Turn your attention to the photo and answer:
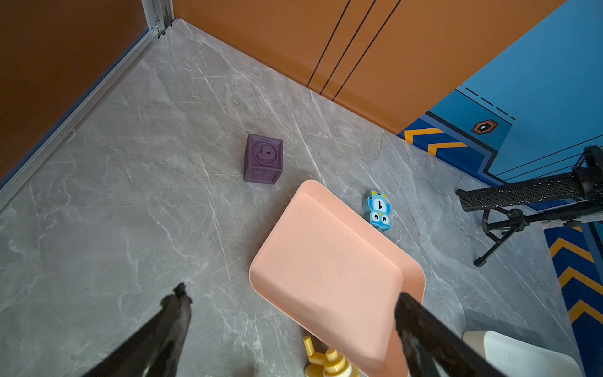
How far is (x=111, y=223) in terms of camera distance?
0.272 m

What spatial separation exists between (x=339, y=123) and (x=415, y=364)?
44.8 centimetres

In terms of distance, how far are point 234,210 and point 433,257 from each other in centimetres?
41.5

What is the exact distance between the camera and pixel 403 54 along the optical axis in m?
0.407

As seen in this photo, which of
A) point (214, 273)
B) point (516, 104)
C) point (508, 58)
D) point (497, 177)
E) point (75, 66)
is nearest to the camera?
point (214, 273)

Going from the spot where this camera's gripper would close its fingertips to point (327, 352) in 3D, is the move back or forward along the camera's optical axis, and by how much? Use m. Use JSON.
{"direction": "forward", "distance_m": 0.157}

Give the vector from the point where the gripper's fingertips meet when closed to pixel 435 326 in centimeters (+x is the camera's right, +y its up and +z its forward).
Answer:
(5.0, 0.4, -2.0)

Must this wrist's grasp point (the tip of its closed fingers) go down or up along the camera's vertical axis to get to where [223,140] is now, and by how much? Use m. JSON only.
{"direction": "up", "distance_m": 0.123}

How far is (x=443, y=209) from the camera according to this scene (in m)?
0.503

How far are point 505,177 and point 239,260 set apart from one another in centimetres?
75.7

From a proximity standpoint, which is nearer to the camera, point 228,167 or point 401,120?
point 228,167

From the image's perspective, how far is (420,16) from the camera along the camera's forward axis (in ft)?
1.159

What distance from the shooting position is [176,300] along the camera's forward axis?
0.085 m

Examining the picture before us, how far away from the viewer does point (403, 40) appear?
38.9cm

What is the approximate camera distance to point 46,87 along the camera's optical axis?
0.296 meters

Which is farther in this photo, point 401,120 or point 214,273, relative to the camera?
point 401,120

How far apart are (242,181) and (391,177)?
334mm

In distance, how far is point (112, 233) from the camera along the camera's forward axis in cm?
26.8

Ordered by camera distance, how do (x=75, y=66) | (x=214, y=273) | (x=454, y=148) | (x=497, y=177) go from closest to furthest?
(x=214, y=273) → (x=75, y=66) → (x=454, y=148) → (x=497, y=177)

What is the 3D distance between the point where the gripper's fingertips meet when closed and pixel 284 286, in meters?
0.242

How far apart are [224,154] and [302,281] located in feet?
0.766

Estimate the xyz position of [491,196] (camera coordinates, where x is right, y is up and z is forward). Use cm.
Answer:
(36.9, -2.0, 39.6)

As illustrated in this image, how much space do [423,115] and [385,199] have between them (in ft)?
0.777

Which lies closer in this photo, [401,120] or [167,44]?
[167,44]

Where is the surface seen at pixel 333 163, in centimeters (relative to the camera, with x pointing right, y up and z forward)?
(7.9, 4.2, 43.6)

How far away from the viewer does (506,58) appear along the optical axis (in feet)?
1.227

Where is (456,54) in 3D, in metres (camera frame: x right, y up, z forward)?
(0.296, 0.225, 0.387)
